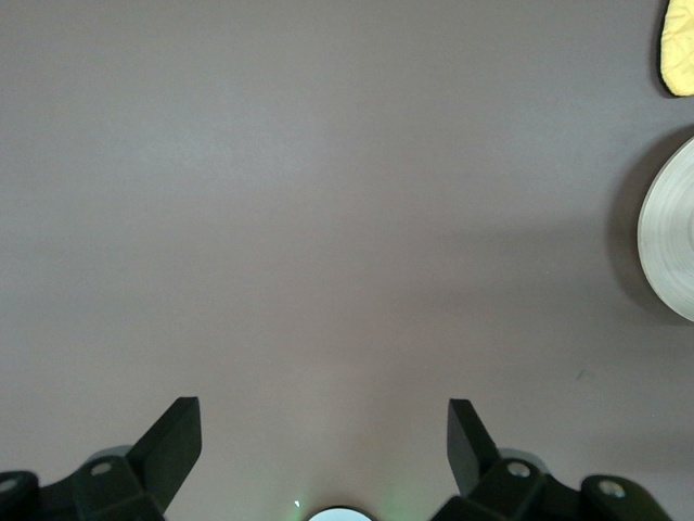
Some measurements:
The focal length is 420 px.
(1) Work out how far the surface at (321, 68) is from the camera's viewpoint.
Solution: 0.593 meters, roughly.
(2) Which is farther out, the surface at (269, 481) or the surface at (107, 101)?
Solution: Probably the surface at (269, 481).
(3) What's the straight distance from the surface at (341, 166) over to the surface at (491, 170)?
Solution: They're about 0.220 meters apart.
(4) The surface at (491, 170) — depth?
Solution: Depth: 0.610 meters.
